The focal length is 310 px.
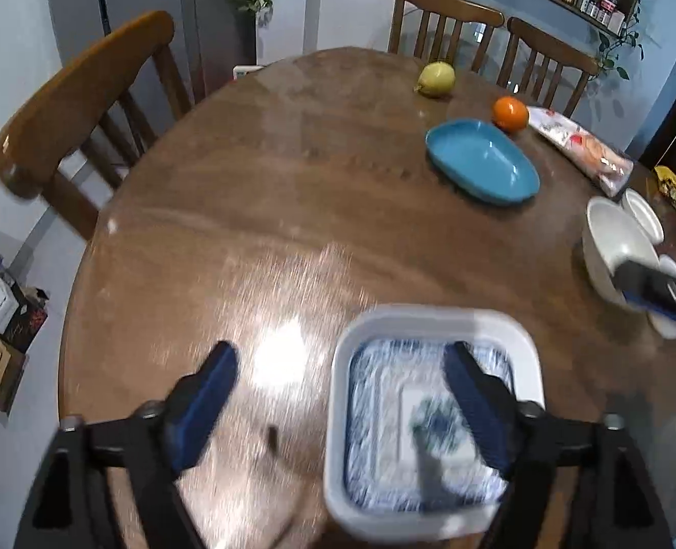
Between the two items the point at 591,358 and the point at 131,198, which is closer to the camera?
the point at 591,358

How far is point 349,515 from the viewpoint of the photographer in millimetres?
144

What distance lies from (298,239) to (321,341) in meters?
0.090

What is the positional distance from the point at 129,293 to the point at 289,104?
1.017 feet

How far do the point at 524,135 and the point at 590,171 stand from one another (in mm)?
129

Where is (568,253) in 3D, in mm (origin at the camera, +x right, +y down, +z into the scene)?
(261, -21, 284)

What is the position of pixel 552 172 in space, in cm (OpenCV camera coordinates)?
(31.9, -14.9, 36.6)

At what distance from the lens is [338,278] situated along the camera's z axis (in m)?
0.242

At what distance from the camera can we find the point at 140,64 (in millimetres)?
339

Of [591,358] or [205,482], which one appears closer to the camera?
[205,482]

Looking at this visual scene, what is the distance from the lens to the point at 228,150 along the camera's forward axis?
1.033 ft

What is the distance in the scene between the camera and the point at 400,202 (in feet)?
0.960

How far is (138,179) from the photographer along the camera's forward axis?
0.929ft

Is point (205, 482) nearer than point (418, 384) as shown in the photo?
Yes

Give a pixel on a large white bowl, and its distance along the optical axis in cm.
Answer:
[614, 240], 27.0 cm

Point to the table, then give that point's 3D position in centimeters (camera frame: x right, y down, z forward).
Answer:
(261, 214), at (-6.8, -5.3, 26.9)

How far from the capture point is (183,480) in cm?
15.3

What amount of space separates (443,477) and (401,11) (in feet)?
4.299

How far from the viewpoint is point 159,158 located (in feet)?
0.992

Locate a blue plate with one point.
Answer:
(481, 161)
